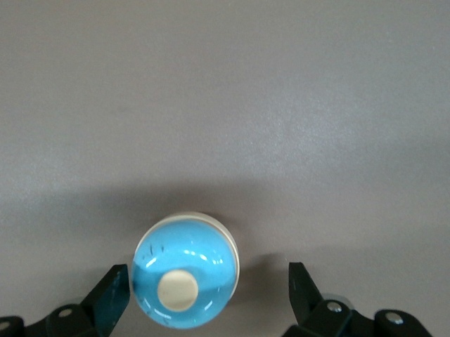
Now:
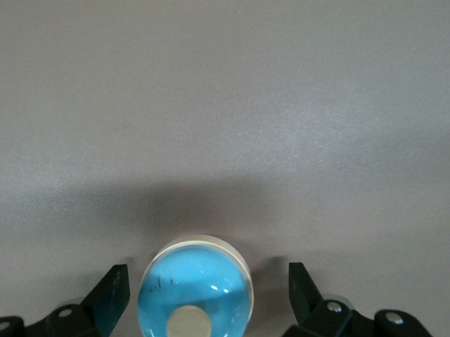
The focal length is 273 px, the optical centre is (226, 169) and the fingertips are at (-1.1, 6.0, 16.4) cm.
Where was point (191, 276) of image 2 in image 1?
[181, 245]
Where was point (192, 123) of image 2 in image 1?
[185, 108]
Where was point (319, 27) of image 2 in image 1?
[303, 20]
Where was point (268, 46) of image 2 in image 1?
[257, 37]
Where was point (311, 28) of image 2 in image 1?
[296, 21]
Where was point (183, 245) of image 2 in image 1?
[175, 219]
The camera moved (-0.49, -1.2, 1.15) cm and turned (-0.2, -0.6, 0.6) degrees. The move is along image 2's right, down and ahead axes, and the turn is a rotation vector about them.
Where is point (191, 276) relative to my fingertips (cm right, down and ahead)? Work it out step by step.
Same point in image 1: (181, 245)
Lens distortion: small
Corrected for the turn = (181, 245) rotated by (0.2, 0.6, -0.6) degrees = (185, 244)
Shift in y = 244 - 276 = -32 px
Pixels from centre = 244 - 169 = 75 px
Depth = (focal length · move down - pixels from centre · move ahead) / shift = (273 · (-1.2) - 75 · 1.15) / (-32) = (-327.6 - 86.25) / (-32) = -413.85 / (-32) = 12.9 cm
Right of the camera = (x - centre x) · depth / focal length = (191 - 226) · 12.9 / 273 = -1.7 cm
Down from the camera = (y - centre y) · depth / focal length = (276 - 169) · 12.9 / 273 = 5.1 cm
Offset = (right, down, depth) - fingertips = (-1.7, 5.1, 12.9) - (-1.1, 6.0, 16.4) = (-0.6, -0.9, -3.5) cm
Between the fingers? maybe
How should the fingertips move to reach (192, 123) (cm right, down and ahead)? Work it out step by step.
Same point in image 1: (185, 108)
Lens distortion: small
Corrected for the turn = (185, 108) rotated by (0.2, 0.6, -0.6) degrees = (187, 108)
Shift in y = 108 - 123 = -15 px
Pixels from centre = 108 - 169 = -61 px
Depth = (focal length · move down - pixels from centre · move ahead) / shift = (273 · (-1.2) - (-61) · 1.15) / (-15) = (-327.6 - (-70.15)) / (-15) = -257.45 / (-15) = 17.2 cm
Right of the camera = (x - centre x) · depth / focal length = (192 - 226) · 17.2 / 273 = -2.1 cm
Down from the camera = (y - centre y) · depth / focal length = (123 - 169) · 17.2 / 273 = -2.9 cm
Offset = (right, down, depth) - fingertips = (-2.1, -2.9, 17.2) - (-1.1, 6.0, 16.4) = (-1.0, -8.9, 0.8) cm
Between the fingers? no
